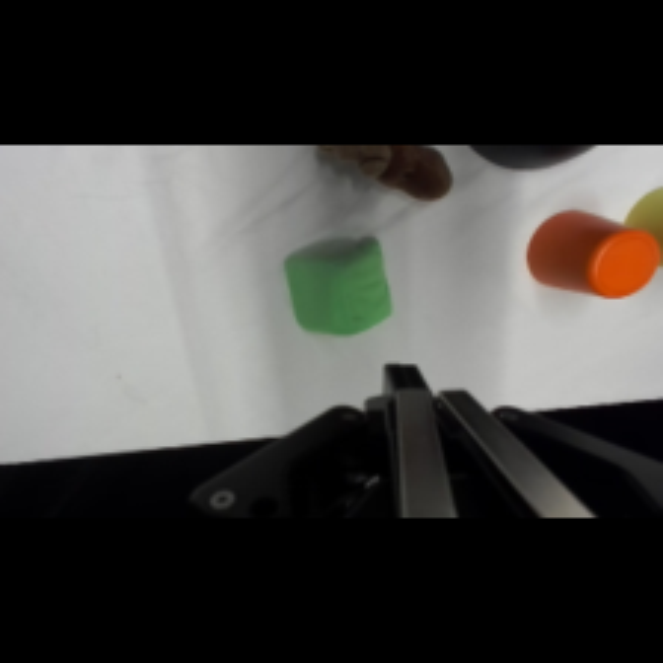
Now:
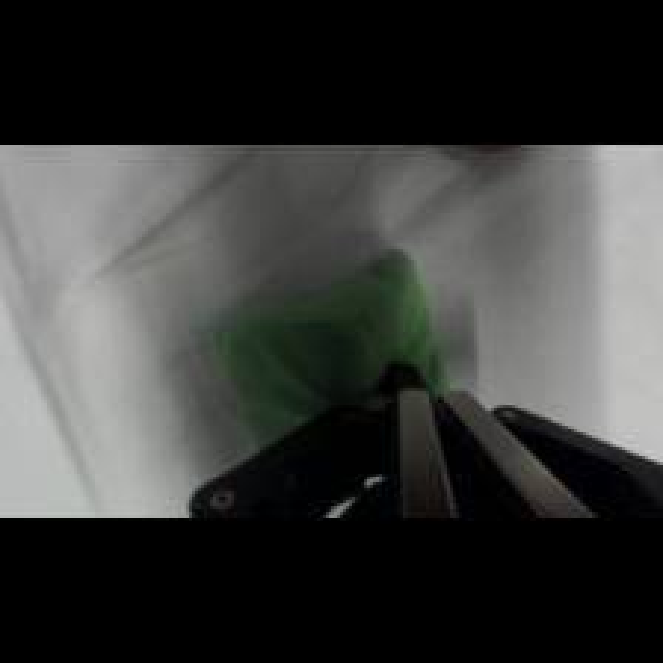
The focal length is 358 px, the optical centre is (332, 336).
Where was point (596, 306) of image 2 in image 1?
[467, 278]
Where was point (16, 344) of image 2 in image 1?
[200, 259]
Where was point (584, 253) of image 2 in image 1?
[463, 251]
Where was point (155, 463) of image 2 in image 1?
[249, 321]
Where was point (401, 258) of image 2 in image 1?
[372, 243]
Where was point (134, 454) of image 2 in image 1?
[241, 315]
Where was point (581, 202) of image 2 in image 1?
[464, 226]
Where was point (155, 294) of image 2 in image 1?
[261, 245]
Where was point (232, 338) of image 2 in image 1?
[292, 269]
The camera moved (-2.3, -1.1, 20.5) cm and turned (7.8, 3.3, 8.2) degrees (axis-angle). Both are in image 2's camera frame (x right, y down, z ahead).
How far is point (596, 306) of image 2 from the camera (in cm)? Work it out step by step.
In image 1: (467, 278)
Lens distortion: small
Without the rotation = (467, 278) rotated by (-7.8, -3.3, -8.2) degrees = (436, 311)
Shift in x = 436 − 596 = -160 px
Pixels from centre = 436 − 332 = 104 px
Depth = (focal length × move right − pixels from centre × move ahead) ÷ shift = (358 × (-2.3) − 104 × 20.5) ÷ (-160) = (-823.4 − 2132) ÷ (-160) = -2955.4 ÷ (-160) = 18.5 cm
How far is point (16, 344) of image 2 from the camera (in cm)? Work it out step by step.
In image 1: (200, 259)
Lens distortion: small
Without the rotation = (200, 259) rotated by (-7.8, -3.3, -8.2) degrees = (172, 329)
Shift in x = 172 − 16 = 156 px
Pixels from centre = 172 − 332 = -160 px
Depth = (focal length × move right − pixels from centre × move ahead) ÷ shift = (358 × (-2.3) − (-160) × 20.5) ÷ 156 = (-823.4 − (-3280)) ÷ 156 = 2456.6 ÷ 156 = 15.7 cm
